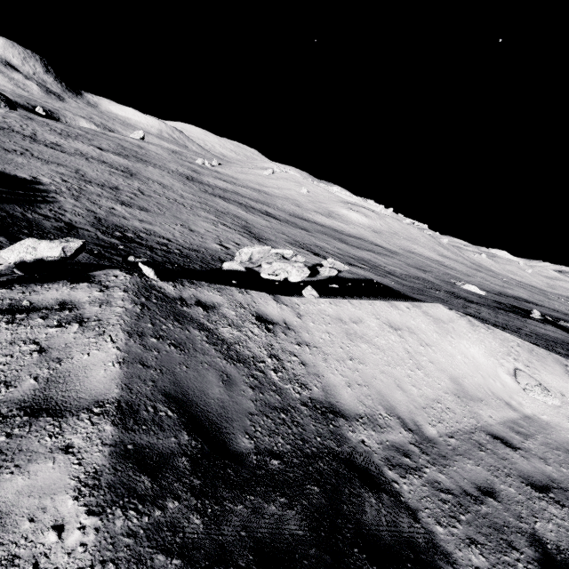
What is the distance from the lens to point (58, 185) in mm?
28609

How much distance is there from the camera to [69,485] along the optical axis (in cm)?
231

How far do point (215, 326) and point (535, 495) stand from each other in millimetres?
6301

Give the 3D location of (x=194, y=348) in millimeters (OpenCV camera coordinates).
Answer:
(-1456, 1040, 4590)

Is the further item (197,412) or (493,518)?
(493,518)

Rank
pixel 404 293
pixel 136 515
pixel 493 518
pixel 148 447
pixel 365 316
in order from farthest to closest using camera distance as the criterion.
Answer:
pixel 404 293, pixel 365 316, pixel 493 518, pixel 148 447, pixel 136 515

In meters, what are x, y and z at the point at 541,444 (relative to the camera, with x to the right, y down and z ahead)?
(5.80, 3.60, 6.41)

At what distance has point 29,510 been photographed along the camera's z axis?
6.98ft

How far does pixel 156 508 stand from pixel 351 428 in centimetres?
345

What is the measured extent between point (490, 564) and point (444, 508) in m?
0.67

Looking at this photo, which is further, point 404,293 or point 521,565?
point 404,293

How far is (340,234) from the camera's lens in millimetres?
73500

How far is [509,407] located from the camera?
24.4 ft

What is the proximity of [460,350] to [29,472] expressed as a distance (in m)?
9.67

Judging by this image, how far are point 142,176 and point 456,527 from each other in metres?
58.3

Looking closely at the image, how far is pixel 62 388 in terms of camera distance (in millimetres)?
3170

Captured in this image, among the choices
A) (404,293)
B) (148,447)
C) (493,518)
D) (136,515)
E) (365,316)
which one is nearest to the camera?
(136,515)

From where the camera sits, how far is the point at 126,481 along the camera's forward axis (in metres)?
2.48

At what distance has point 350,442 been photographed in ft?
15.4

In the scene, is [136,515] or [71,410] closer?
[136,515]

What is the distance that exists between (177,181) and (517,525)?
2559 inches

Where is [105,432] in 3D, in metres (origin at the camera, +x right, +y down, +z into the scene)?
(-1.74, 1.44, 2.76)

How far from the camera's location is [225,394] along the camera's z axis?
13.4ft
